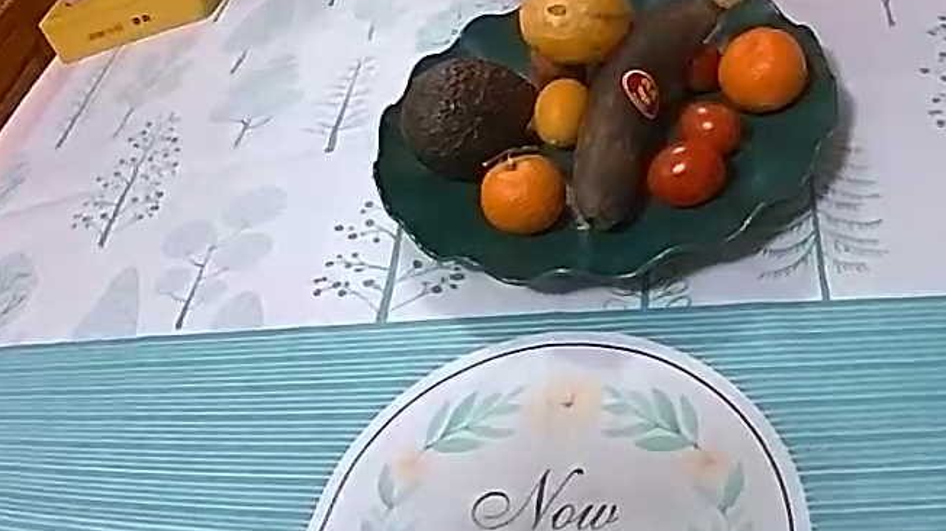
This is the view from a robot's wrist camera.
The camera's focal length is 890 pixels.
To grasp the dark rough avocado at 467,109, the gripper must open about 6.6 cm.
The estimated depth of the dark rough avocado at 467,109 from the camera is 41.8 cm.
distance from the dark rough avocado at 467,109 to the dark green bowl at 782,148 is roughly 15.5 cm
